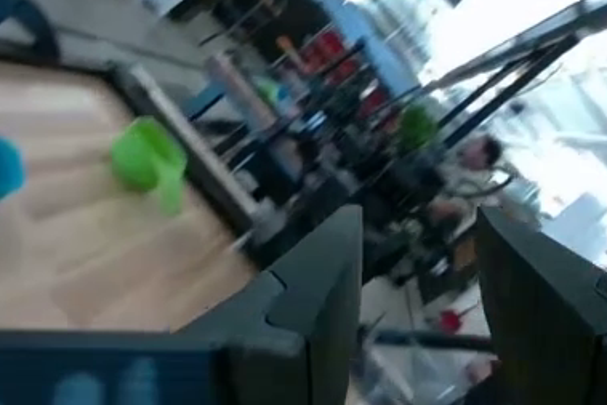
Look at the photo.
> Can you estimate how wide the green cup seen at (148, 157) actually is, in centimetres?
10 cm
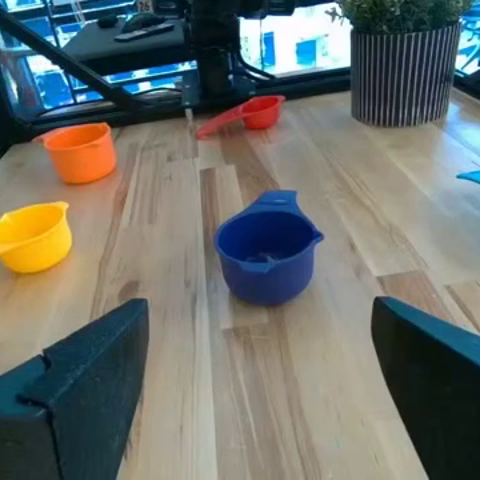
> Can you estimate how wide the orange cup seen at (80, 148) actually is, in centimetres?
8 cm
